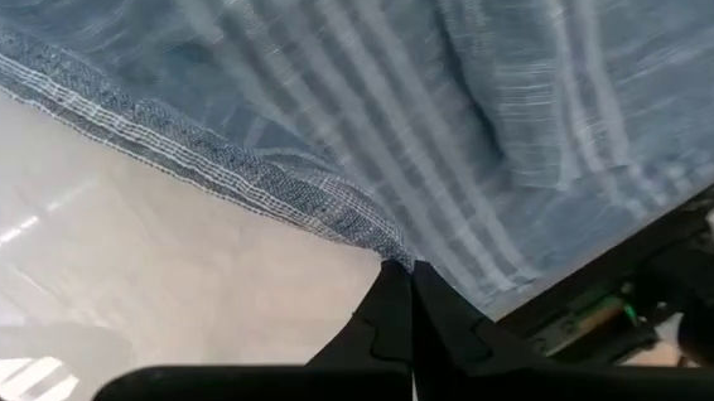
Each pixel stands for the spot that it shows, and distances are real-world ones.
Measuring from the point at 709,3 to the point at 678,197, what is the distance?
107 mm

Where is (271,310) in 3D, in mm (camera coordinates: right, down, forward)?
(-47, 61, 225)

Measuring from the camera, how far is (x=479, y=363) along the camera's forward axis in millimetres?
57

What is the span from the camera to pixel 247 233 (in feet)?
0.683

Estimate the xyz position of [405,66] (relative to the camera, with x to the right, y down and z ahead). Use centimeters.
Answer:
(2.3, -6.3, 19.5)

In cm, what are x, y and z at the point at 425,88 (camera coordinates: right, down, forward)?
(3.3, -5.4, 19.9)

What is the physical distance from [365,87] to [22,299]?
19.8 centimetres

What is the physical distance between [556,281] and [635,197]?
0.068 m

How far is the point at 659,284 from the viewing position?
0.220m

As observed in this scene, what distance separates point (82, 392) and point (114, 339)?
0.132 feet

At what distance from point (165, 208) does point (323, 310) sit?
0.099 m

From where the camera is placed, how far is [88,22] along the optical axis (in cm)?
16.8

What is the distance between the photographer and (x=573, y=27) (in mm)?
192

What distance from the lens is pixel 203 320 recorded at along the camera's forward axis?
0.722ft

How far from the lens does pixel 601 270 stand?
244mm

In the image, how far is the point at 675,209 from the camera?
244mm

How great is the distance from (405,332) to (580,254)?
0.219 metres

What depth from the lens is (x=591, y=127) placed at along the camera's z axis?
0.213 metres
